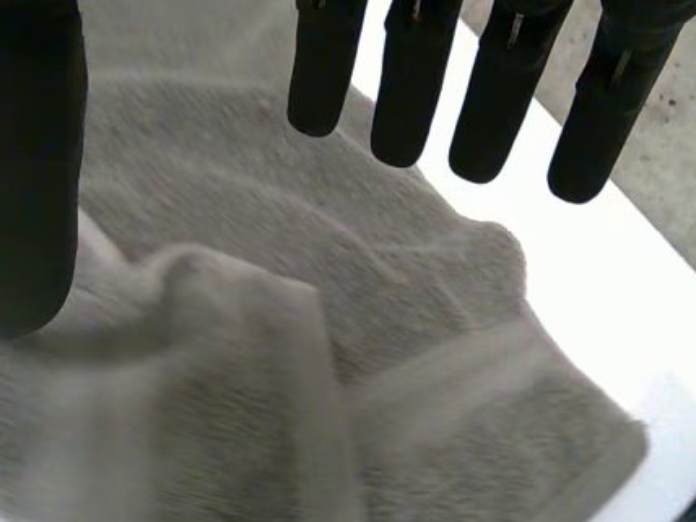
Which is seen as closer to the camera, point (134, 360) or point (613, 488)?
point (134, 360)

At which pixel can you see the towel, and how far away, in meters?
[291, 441], 0.227 meters

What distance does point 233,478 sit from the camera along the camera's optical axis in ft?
0.676

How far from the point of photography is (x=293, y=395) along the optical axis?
24.0 centimetres

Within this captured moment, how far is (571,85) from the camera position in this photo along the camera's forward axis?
1.987 ft

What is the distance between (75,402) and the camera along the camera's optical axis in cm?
19.4

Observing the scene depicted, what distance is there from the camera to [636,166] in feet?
1.909

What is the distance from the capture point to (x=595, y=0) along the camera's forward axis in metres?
0.576

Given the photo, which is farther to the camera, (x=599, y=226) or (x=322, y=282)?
(x=599, y=226)

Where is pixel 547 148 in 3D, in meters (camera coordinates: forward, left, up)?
(0.556, -0.168, 0.094)

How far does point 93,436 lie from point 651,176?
1.742 ft

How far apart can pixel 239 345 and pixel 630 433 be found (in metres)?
0.226

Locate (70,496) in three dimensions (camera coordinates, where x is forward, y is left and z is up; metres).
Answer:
(0.178, 0.081, -0.068)

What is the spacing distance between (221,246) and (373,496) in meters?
0.118

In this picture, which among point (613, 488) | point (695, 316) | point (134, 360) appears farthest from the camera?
point (695, 316)

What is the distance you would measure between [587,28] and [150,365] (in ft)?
1.714

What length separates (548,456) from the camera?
0.975 feet

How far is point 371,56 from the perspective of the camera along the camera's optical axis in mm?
488
